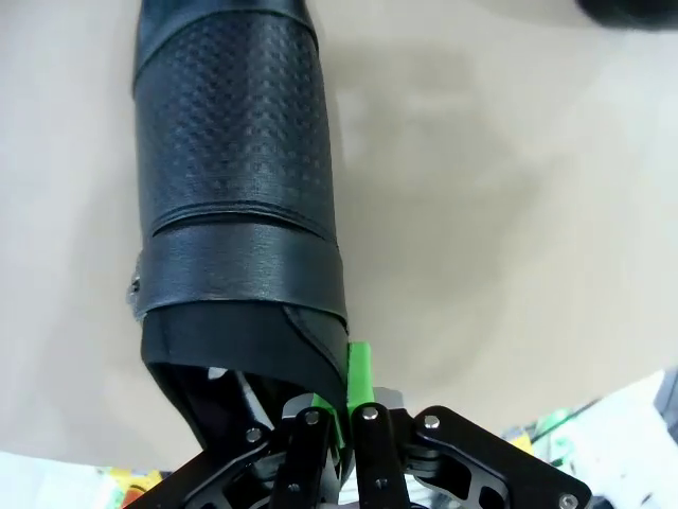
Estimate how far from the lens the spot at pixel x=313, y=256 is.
About 11.6 cm.
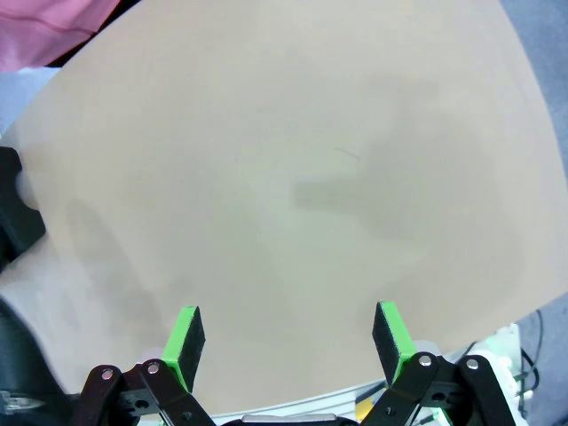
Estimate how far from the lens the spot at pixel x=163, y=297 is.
About 41.4 cm.
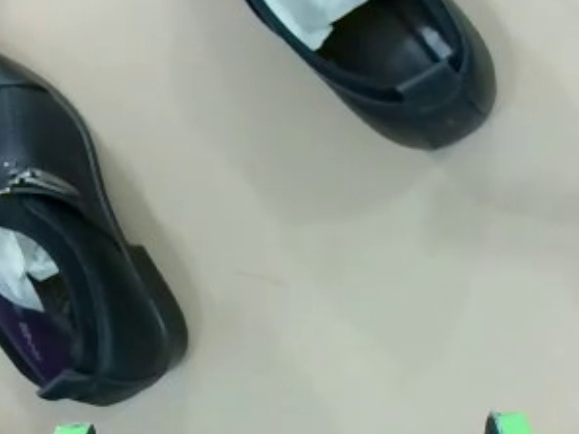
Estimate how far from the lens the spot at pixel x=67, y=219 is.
About 36.8 cm.
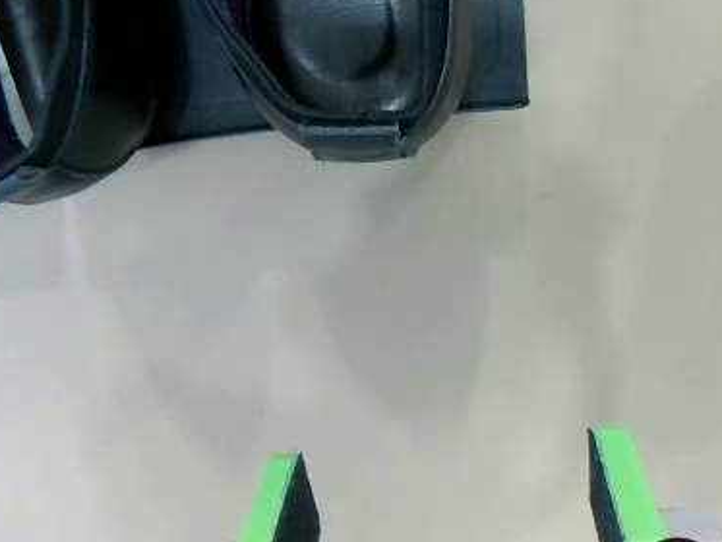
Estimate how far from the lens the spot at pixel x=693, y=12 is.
About 29.4 cm.
